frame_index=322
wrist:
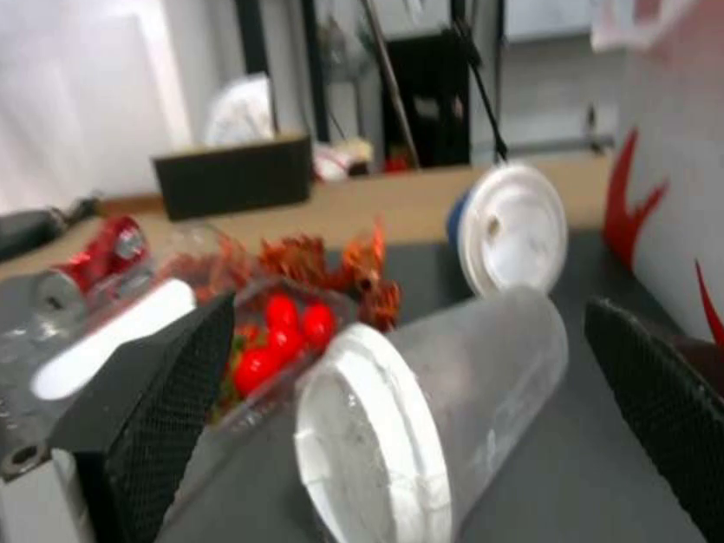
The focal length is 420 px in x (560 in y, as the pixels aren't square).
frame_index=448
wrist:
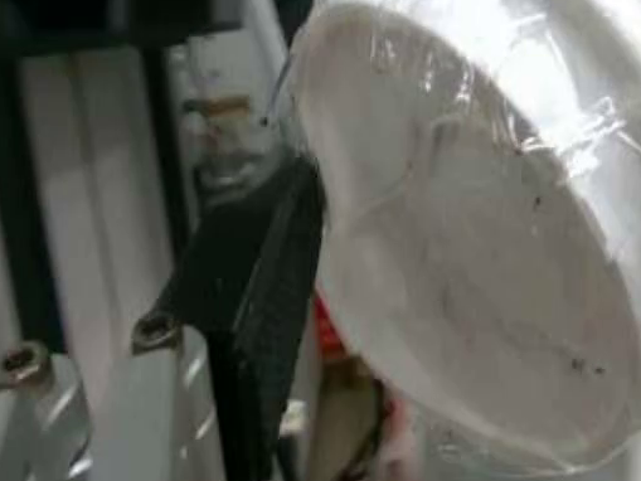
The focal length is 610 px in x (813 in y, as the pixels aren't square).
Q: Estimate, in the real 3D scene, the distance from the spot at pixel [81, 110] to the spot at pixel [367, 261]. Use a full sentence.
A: The distance of the spot at pixel [81, 110] from the spot at pixel [367, 261] is about 96.7 centimeters.
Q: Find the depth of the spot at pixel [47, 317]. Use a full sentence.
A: The scene depth at the spot at pixel [47, 317] is 84.2 centimeters.
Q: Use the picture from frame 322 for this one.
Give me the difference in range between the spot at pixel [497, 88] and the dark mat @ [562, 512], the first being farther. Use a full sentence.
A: Depth-wise, the spot at pixel [497, 88] exceeds the dark mat @ [562, 512] by 216.4 centimeters.
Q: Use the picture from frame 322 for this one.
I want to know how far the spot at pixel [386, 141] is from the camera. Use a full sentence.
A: The camera sees the spot at pixel [386, 141] at a depth of 270.4 centimeters.
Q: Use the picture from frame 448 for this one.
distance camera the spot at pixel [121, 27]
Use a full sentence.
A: The spot at pixel [121, 27] appears at a camera distance of 88.4 centimeters.
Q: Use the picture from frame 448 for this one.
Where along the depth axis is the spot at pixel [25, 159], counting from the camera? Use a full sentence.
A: The distance from the camera to the spot at pixel [25, 159] comes out to 79.5 centimeters.
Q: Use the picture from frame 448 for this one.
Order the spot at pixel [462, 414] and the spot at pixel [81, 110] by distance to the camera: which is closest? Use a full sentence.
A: Of the spot at pixel [462, 414] and the spot at pixel [81, 110], nearest the camera position is the spot at pixel [462, 414].
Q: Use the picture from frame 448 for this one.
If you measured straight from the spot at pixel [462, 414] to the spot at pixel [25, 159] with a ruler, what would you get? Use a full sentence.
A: A string stretched from the spot at pixel [462, 414] to the spot at pixel [25, 159] would measure 77.8 centimeters.
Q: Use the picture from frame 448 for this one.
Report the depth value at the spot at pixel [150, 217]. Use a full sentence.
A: Measured from the camera, the spot at pixel [150, 217] is 125.4 centimeters away.
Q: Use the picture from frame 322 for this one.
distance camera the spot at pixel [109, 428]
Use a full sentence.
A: The distance between the lens and the spot at pixel [109, 428] is 6.9 centimeters.
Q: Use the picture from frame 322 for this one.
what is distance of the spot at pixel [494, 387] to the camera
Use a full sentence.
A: The depth of the spot at pixel [494, 387] is 19.3 centimeters.
